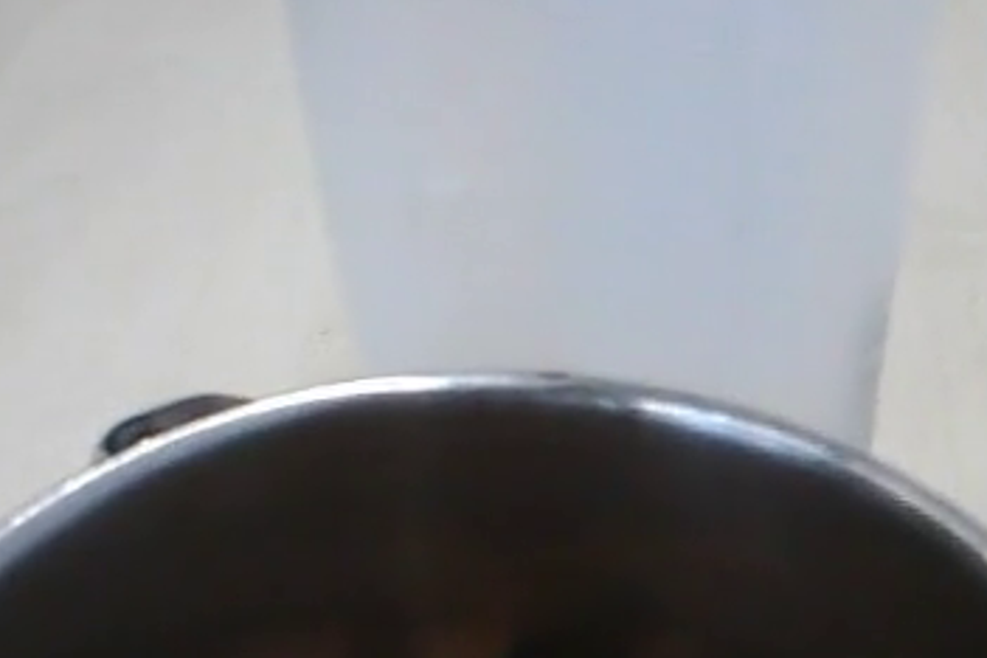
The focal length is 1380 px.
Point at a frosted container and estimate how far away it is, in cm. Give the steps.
Location: (611, 32)
Endpoints: (305, 116), (915, 116)
Apparent span = 915 - 305 = 610 px
Real span: about 6.4 cm
Depth = focal length * real span / apparent span = 1380 * 6.4 / 610 = 14.5 cm
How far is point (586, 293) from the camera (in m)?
0.15
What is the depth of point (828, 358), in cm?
15.3
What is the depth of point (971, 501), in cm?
22.3
